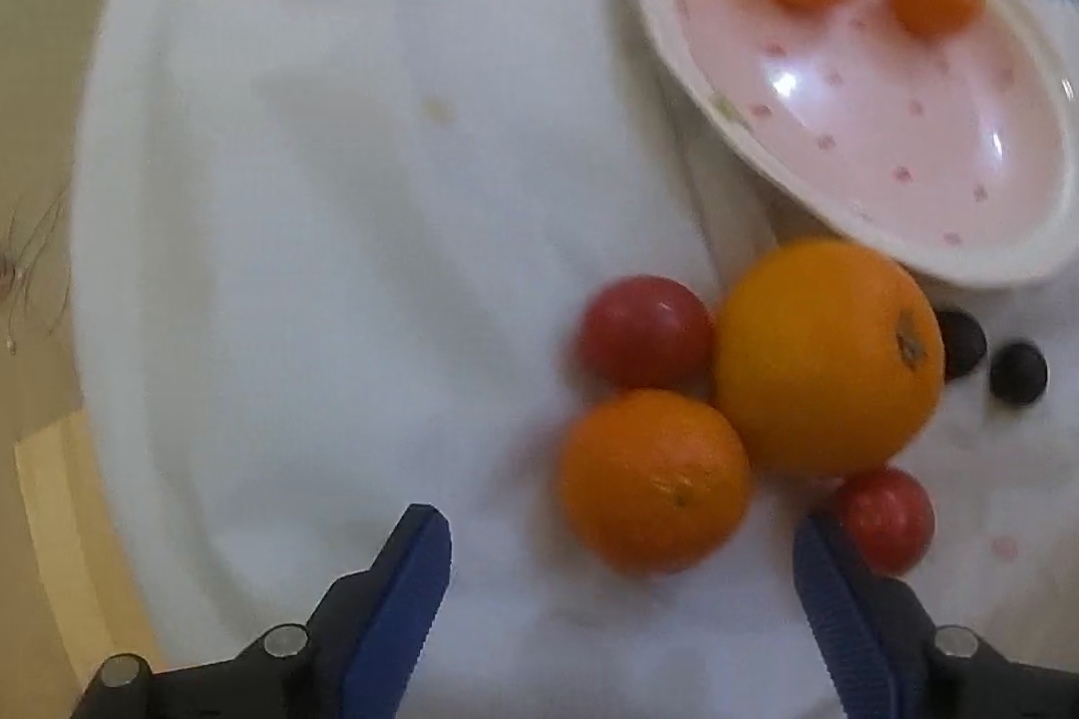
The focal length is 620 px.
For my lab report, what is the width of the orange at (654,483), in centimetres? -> About 4.2 centimetres.
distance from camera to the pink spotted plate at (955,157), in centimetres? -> About 20.6 centimetres.
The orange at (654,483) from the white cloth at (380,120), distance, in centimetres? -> About 11.3 centimetres.
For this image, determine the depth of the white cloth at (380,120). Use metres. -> About 0.144 metres.
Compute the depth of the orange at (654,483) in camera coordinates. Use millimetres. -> About 127 millimetres.
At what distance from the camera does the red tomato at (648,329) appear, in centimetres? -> About 14.5 centimetres.
